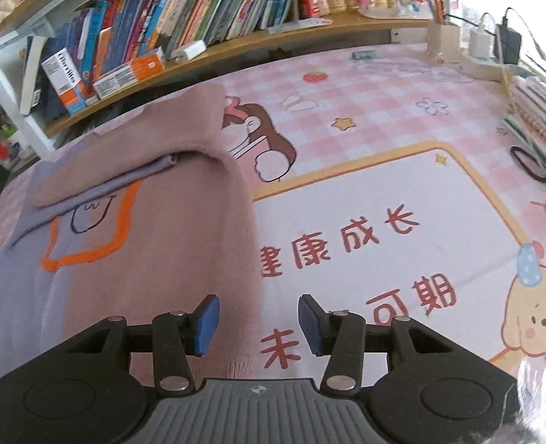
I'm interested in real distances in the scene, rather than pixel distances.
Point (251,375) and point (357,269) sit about ten centimetres from each other.
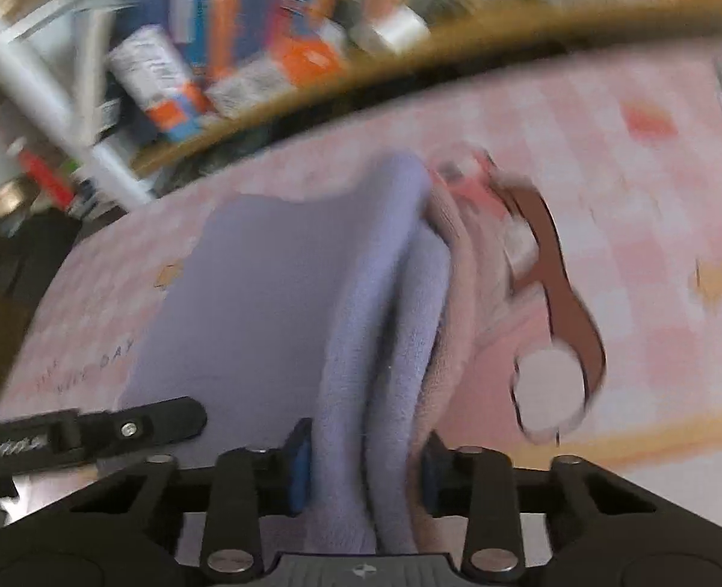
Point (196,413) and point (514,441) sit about thirteen centimetres from each other.
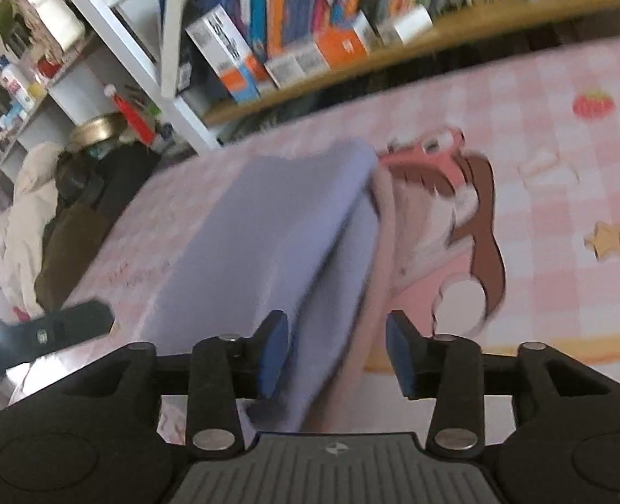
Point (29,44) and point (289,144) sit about one hundred ten centimetres from each other.
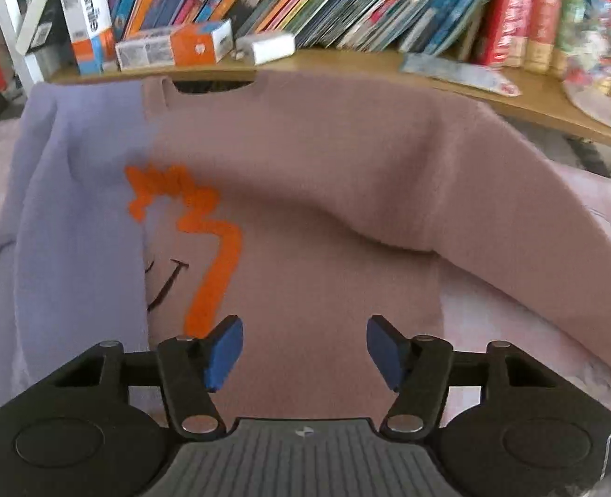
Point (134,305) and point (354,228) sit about fourteen centimetres from each other.
